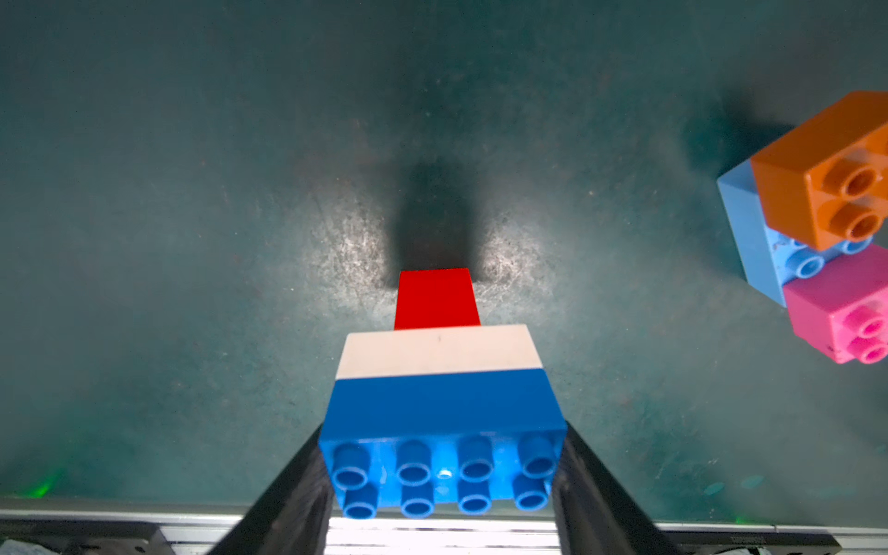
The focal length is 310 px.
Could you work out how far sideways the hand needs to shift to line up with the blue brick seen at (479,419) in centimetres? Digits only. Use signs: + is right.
0.9
